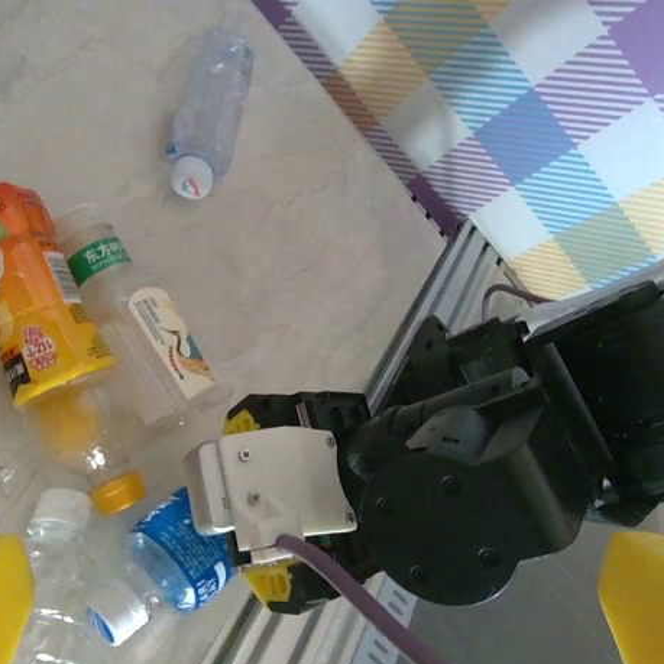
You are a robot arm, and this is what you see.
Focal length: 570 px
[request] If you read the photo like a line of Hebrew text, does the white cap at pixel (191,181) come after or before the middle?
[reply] after
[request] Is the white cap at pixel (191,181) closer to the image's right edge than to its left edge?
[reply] no
